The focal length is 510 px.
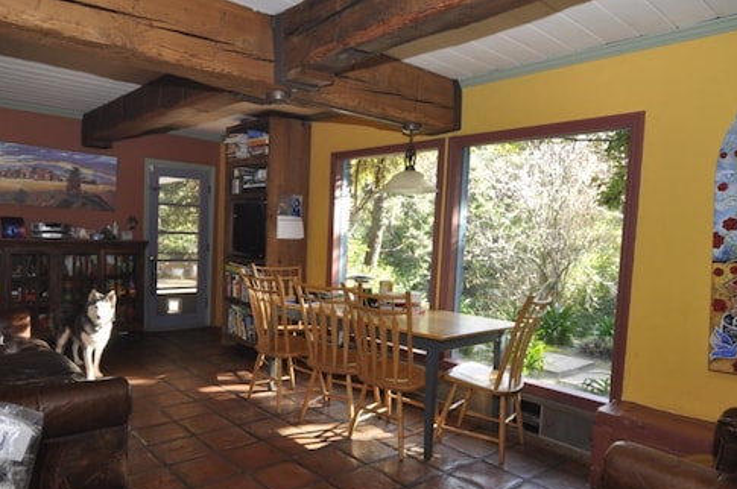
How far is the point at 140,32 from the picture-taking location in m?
2.11

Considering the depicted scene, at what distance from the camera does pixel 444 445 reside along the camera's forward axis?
10.7ft

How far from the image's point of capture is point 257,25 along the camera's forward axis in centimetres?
251

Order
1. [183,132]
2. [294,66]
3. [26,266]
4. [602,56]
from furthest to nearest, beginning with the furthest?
1. [183,132]
2. [26,266]
3. [602,56]
4. [294,66]

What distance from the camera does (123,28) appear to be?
6.77 feet

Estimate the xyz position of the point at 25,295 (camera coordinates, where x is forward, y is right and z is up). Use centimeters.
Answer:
(470, -336, -50)

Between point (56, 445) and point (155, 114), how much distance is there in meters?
2.71

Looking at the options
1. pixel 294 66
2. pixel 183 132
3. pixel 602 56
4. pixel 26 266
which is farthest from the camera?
pixel 183 132

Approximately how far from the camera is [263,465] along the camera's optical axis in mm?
2790

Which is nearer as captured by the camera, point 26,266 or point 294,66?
point 294,66

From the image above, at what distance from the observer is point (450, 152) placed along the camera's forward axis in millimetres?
3959

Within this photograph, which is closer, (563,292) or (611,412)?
(611,412)

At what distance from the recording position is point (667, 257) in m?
2.97

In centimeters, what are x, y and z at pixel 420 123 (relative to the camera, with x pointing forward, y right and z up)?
(360, 35, 83)

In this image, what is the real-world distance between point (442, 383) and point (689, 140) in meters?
2.28

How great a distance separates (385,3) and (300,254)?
3.28m

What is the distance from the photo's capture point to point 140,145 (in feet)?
18.9

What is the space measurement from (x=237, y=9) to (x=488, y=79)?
1940 mm

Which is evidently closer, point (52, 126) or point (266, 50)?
point (266, 50)

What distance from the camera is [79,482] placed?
204 cm

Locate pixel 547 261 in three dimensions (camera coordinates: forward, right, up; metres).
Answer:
(4.54, 1.54, -0.16)

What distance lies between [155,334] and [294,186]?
2.54 m

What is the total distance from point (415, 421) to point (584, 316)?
1.74m
